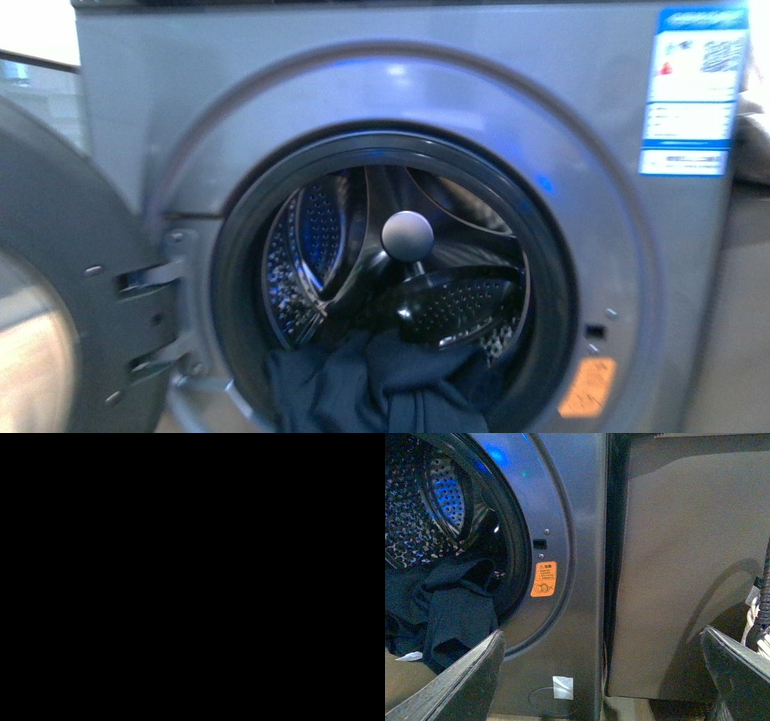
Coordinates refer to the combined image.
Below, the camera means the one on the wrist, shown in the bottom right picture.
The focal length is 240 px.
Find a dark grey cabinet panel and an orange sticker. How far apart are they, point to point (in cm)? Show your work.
Dark grey cabinet panel: at (680, 553), depth: about 33.4 cm
Orange sticker: at (542, 579), depth: about 35.6 cm
Gap in the image plane: about 19.8 cm
Depth gap = 35.6 - 33.4 = 2.2 cm
Distance = sqrt(gap in the image plane^2 + depth gap^2) = sqrt(19.8^2 + 2.2^2) = 19.9 cm
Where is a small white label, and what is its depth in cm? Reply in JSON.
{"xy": [409, 657], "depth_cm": 42.2}
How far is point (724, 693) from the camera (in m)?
0.086
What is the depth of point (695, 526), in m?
0.313
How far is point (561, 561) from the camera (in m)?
0.338
